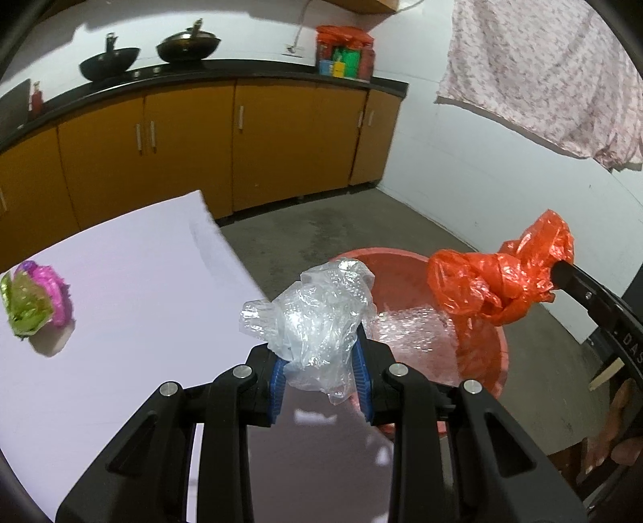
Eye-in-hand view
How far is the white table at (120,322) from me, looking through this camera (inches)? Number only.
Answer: 7.9
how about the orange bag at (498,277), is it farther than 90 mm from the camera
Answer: yes
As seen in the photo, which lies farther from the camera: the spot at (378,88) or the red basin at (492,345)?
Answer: spot at (378,88)
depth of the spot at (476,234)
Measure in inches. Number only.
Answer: 53.0
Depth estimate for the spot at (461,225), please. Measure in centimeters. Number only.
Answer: 142.0
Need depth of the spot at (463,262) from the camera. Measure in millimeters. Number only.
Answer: 148
